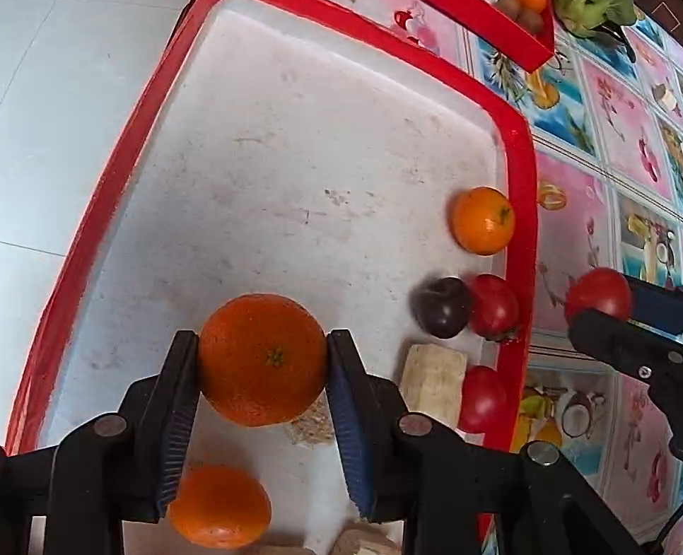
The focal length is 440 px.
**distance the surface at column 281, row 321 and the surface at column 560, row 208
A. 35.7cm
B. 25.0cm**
B

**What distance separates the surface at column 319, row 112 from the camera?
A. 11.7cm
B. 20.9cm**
B

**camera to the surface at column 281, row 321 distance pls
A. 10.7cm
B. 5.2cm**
A

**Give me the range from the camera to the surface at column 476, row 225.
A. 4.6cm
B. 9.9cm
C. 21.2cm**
C

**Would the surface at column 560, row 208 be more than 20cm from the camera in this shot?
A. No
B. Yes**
B

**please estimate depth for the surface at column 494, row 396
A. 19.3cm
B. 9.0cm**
A

